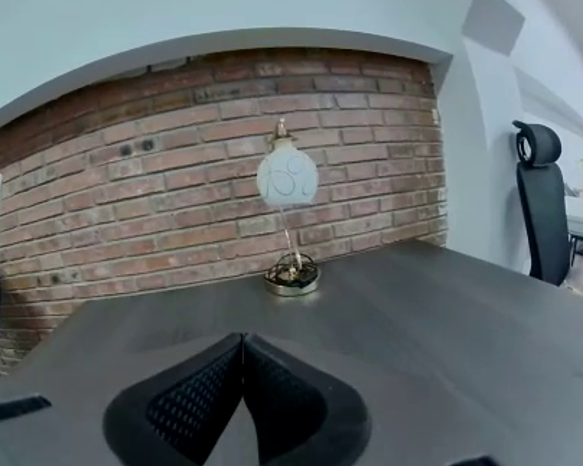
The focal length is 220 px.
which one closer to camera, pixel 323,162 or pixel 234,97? pixel 234,97
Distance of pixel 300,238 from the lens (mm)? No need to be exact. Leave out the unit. 683
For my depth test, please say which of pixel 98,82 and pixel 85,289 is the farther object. pixel 85,289
